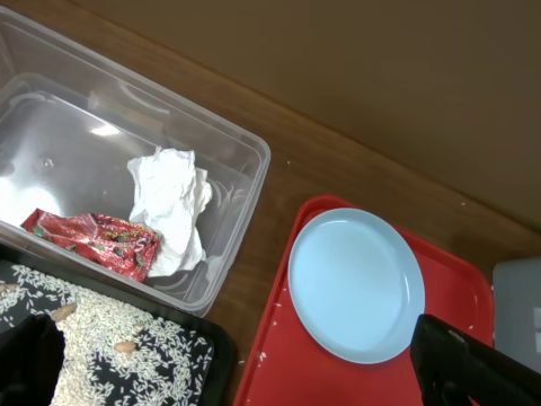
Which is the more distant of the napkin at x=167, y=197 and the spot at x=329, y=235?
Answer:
spot at x=329, y=235
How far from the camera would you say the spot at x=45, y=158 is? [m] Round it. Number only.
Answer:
0.39
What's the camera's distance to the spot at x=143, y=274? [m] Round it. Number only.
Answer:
0.36
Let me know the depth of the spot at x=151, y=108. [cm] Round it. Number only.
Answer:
39
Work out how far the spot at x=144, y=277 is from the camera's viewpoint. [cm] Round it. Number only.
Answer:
36
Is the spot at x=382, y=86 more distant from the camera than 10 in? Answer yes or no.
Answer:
yes
